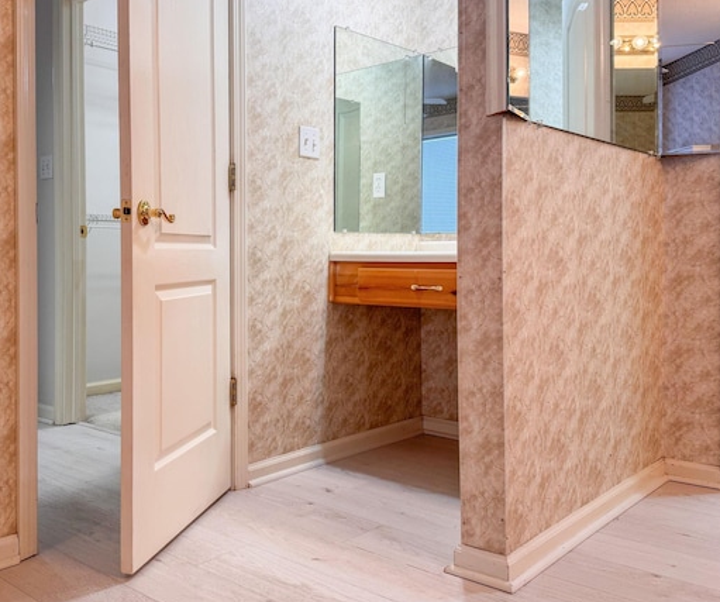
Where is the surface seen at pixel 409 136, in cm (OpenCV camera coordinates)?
(21, -70, 302)

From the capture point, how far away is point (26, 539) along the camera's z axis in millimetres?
1764

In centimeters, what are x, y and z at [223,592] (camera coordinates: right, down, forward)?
(-30, 65, 159)

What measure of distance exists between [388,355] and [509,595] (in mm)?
1437

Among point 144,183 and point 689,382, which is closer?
point 144,183

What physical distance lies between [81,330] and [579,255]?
2.32m

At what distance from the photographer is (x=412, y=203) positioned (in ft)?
9.91

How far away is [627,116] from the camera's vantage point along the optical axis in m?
2.22

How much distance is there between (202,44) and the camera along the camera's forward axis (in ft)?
6.62

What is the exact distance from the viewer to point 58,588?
1.60 meters

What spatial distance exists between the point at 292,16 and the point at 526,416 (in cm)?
162

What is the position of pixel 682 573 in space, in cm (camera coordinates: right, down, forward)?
(75, 63, 170)

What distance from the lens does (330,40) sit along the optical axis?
2.64 m

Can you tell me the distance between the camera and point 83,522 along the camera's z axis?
2030 mm

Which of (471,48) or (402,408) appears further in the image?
(402,408)

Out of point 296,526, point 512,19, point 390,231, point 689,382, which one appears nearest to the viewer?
point 512,19

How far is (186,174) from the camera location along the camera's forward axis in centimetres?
191

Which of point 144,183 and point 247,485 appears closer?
point 144,183

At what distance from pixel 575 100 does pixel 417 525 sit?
4.06ft

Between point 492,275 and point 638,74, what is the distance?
1.08 meters

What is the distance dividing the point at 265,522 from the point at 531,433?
806mm

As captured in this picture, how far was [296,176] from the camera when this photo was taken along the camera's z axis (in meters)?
2.51

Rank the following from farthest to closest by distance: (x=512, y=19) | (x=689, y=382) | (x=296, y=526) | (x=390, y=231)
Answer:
(x=390, y=231) > (x=689, y=382) > (x=296, y=526) > (x=512, y=19)
